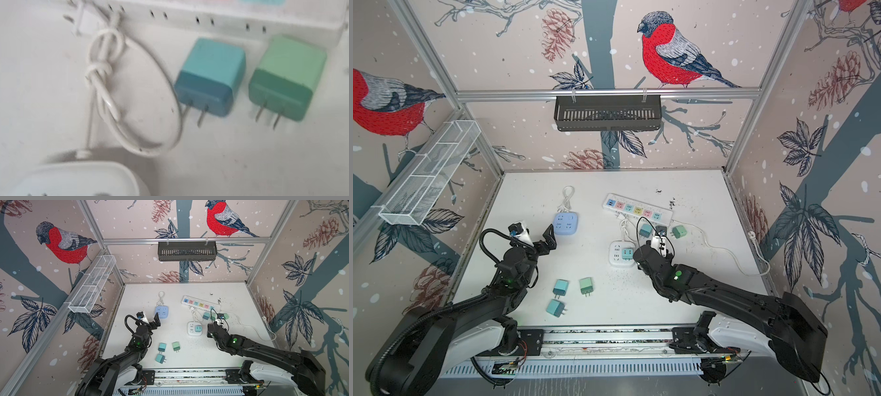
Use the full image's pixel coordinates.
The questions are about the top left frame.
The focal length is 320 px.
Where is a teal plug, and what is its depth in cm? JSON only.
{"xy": [210, 75], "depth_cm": 22.6}
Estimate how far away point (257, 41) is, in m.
0.258
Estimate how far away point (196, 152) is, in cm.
23.1
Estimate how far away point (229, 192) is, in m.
0.215
